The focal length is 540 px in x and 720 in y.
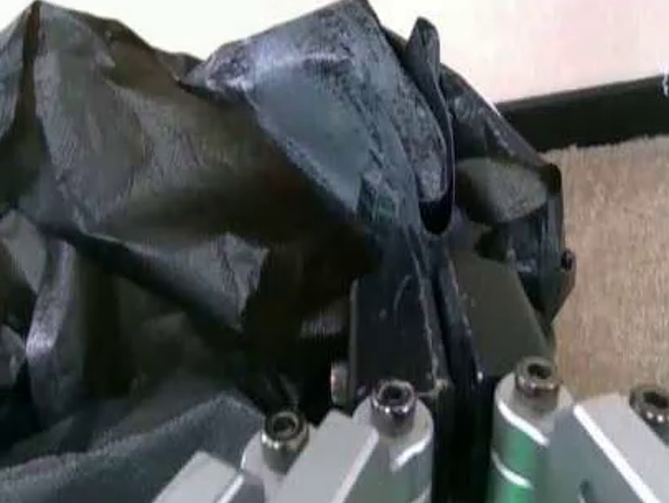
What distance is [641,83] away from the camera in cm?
49.6

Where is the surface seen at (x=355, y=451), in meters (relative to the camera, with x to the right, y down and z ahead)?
(0.003, 0.021, 0.076)

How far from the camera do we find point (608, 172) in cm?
52.1

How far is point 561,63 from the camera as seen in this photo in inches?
19.86

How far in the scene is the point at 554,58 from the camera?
1.649ft

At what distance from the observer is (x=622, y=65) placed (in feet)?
1.617

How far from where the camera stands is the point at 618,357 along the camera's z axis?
0.425 meters

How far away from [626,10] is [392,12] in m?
0.210

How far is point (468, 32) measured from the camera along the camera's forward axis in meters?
0.503

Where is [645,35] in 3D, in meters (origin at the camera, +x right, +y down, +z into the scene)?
(0.284, -0.148, 0.470)

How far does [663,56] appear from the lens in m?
0.478

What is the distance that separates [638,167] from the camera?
510 millimetres

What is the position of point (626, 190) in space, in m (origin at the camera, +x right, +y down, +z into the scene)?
(0.285, -0.044, 0.503)
